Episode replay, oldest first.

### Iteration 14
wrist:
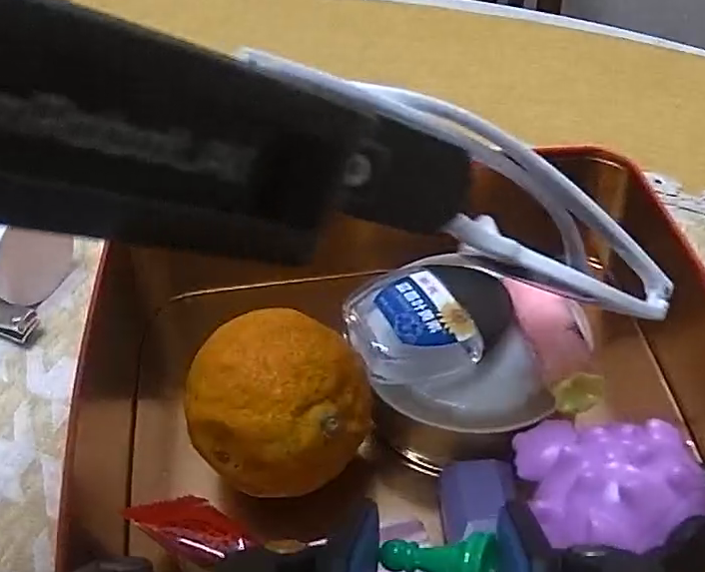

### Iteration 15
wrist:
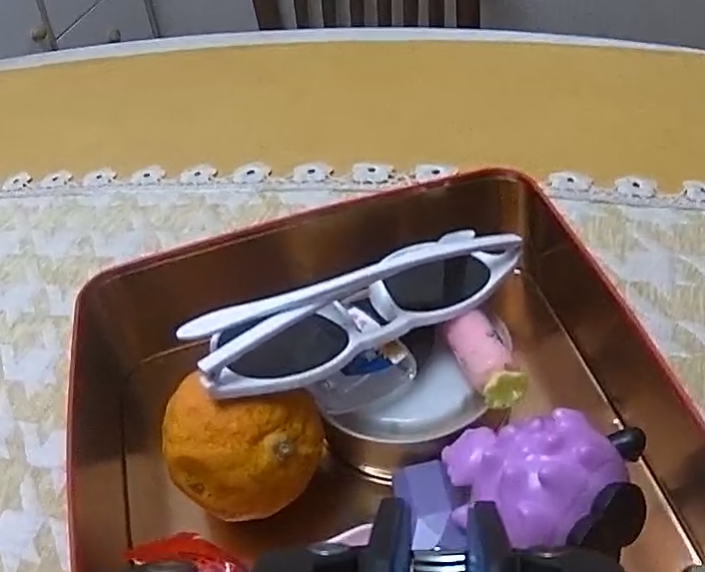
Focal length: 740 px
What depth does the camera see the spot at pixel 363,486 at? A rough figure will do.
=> The camera is 25 cm from the spot at pixel 363,486.
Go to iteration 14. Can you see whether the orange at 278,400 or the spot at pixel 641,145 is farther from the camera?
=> It would be the spot at pixel 641,145.
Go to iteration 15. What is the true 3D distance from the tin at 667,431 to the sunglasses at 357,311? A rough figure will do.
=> Best guess: 11 cm.
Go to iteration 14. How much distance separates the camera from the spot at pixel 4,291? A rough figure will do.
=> Around 28 cm.
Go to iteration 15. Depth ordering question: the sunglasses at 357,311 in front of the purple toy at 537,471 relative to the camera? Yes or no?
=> no
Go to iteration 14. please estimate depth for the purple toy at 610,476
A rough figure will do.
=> Somewhere near 17 cm.
